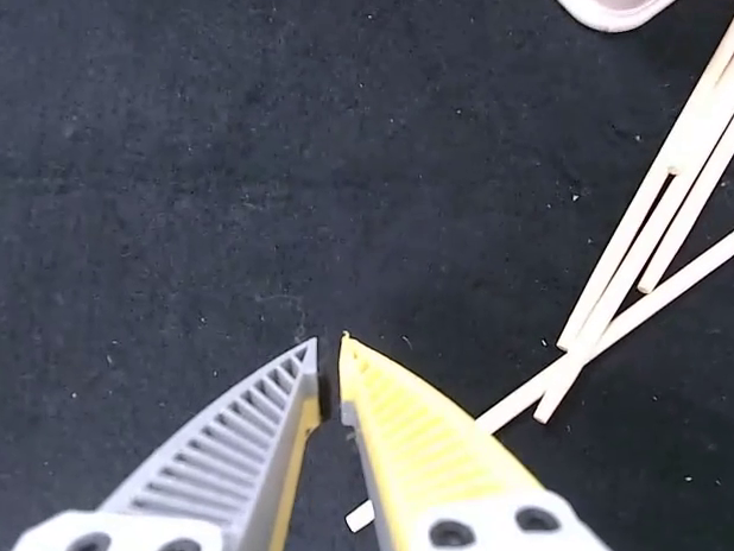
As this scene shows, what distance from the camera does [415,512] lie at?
3.13 inches

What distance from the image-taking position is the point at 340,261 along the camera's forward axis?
17.4cm

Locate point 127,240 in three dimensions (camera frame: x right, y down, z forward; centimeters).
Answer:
(-7.7, -1.1, 17.4)

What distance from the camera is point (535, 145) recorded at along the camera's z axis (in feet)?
0.60

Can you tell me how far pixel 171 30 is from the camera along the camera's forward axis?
0.618ft

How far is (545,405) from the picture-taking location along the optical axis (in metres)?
0.17

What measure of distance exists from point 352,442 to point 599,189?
0.11 meters

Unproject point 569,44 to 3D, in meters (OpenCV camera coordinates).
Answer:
(0.071, -0.081, 0.190)

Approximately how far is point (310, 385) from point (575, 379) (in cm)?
9.1

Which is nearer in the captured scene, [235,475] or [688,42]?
[235,475]

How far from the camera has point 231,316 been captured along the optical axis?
0.556 ft

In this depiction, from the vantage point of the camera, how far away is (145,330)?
0.17m

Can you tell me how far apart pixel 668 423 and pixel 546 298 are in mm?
51

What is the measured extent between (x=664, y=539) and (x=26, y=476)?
0.617 feet

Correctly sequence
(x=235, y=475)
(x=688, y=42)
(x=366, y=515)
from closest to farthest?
(x=235, y=475), (x=366, y=515), (x=688, y=42)

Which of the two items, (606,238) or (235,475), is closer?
(235,475)

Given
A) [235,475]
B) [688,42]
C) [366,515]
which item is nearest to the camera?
[235,475]

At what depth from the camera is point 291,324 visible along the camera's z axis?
169mm

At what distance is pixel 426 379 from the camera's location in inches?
6.58

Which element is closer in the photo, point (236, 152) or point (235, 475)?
point (235, 475)

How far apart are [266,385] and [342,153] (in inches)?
3.69

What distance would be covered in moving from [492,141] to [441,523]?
137mm

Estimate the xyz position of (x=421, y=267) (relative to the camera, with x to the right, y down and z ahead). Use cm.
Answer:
(1.7, -0.2, 17.4)
